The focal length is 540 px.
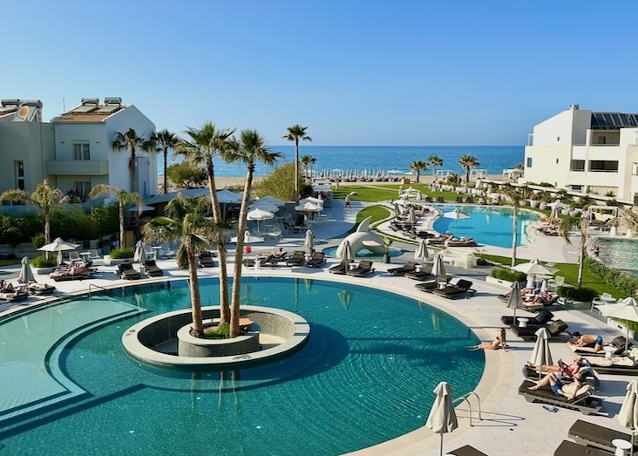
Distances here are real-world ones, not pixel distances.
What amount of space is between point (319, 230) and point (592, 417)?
2755 cm

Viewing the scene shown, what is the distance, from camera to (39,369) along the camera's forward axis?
15215 millimetres

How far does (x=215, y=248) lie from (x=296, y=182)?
1146 inches

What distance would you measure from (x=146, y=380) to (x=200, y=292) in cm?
898

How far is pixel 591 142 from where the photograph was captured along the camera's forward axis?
60.4m

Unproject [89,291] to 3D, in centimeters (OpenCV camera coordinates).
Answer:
(-966, 266, 2259)

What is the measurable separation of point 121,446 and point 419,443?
6134mm

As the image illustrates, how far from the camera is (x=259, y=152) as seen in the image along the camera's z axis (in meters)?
16.1

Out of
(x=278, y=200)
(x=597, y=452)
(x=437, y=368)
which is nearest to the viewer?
(x=597, y=452)

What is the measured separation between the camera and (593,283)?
23909mm

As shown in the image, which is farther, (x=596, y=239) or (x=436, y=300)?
(x=596, y=239)

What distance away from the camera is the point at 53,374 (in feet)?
48.9

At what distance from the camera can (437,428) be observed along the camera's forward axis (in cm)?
1004

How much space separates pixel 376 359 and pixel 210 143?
803 centimetres

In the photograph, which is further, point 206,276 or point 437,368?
point 206,276

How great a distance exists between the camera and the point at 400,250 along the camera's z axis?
31.6 meters

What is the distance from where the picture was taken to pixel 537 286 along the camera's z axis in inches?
892

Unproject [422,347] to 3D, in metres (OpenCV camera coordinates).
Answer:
(3.20, 3.69, 16.85)

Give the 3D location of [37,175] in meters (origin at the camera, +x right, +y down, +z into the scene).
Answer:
(-19.87, -3.69, 37.46)

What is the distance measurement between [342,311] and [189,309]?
19.0 ft

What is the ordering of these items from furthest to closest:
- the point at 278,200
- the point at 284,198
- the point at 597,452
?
the point at 284,198, the point at 278,200, the point at 597,452

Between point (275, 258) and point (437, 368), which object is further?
point (275, 258)

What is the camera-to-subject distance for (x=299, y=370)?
15159 millimetres
